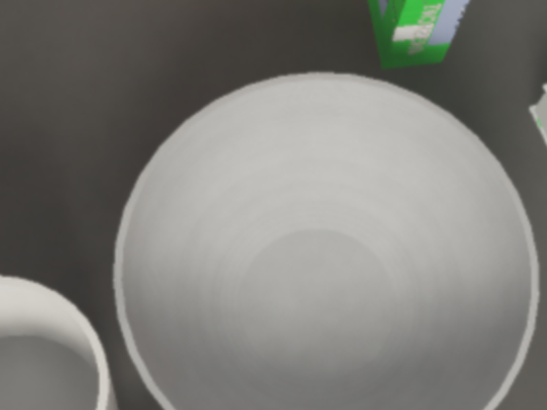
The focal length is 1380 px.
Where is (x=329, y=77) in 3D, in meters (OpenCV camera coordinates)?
(0.024, -0.054, 0.585)

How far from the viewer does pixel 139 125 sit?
2.103 ft

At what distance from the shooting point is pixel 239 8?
662 mm

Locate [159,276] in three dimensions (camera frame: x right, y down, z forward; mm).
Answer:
(-48, 30, 590)

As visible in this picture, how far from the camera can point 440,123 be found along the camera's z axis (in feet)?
1.927

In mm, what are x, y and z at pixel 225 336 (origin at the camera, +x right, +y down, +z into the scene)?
(-21, 57, 608)

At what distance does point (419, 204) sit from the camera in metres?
0.618

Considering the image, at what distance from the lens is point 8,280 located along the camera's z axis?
521 millimetres

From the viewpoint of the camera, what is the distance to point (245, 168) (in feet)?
2.011

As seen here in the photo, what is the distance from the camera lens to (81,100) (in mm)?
643

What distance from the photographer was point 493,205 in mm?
589

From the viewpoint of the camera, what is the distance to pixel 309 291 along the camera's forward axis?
618 millimetres
